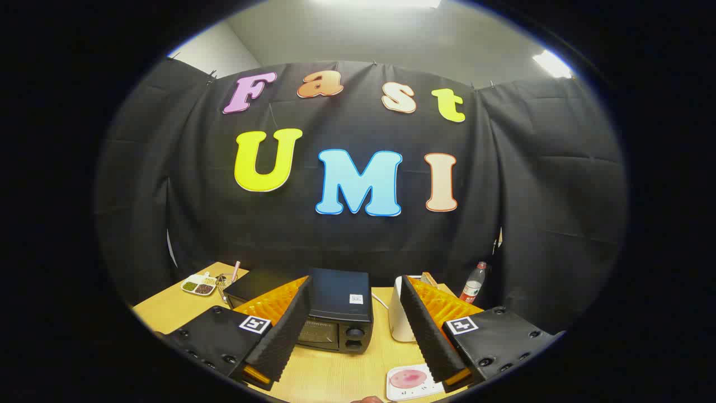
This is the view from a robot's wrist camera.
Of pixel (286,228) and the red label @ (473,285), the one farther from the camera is pixel (286,228).
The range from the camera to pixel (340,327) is 26 cm.
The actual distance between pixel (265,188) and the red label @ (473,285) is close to 92 cm.
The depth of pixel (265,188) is 65 cm.
